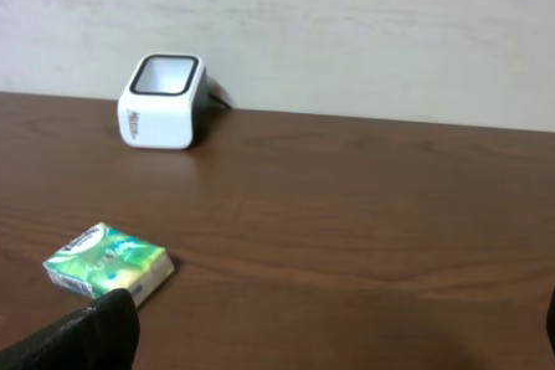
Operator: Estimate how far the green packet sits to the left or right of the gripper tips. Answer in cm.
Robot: 16.4 cm left
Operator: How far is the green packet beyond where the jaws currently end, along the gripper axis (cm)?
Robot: 16.3 cm
